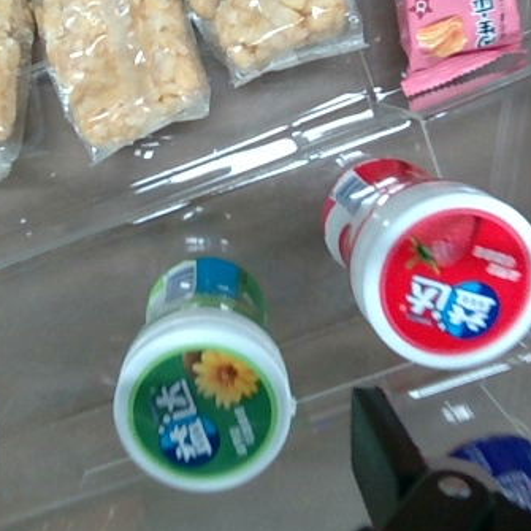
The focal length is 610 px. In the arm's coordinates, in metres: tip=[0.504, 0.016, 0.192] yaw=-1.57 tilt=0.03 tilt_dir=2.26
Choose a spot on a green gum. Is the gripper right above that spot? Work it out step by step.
Green gum: at (202, 403)
Spot straight below the gripper: (186, 349)
Gap right in the picture ≈ 0.004 m
Gap up in the picture ≈ -0.017 m
Picture right, in the arm's axes = (cos(yaw), sin(yaw)) = (cos(-1.57), sin(-1.57)) = (0.001, -1.000)
Picture up, in the arm's axes = (-sin(yaw), cos(yaw)) = (1.000, 0.001)
Move = gap right · picture right + gap up · picture up = 0.004 · (0.001, -1.000) + (-0.017) · (1.000, 0.001) = (-0.017, -0.004) m
Target = tip + move = (0.504, 0.016) + (-0.017, -0.004) = (0.487, 0.012) m
Length of the move = √((-0.017)² + (-0.004)²) = 0.017 m
Lined up (within 0.02 m)? 0.017 < 0.02, so yes
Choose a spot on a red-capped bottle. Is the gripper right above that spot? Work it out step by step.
Red-capped bottle: at (444, 273)
Spot straight below the gripper: (186, 349)
Gap right in the picture ≈ 0.076 m
Gap up in the picture ≈ 0.023 m
Picture right, in the arm's axes = (cos(yaw), sin(yaw)) = (cos(-1.57), sin(-1.57)) = (0.001, -1.000)
Picture up, in the arm's axes = (-sin(yaw), cos(yaw)) = (1.000, 0.001)
Move = gap right · picture right + gap up · picture up = 0.076 · (0.001, -1.000) + 0.023 · (1.000, 0.001) = (0.023, -0.076) m
Target = tip + move = (0.504, 0.016) + (0.023, -0.076) = (0.527, -0.060) m
Length of the move = √(0.023² + (-0.076)²) = 0.079 m
Lined up (within 0.02 m)? 0.079 ≥ 0.02, so no
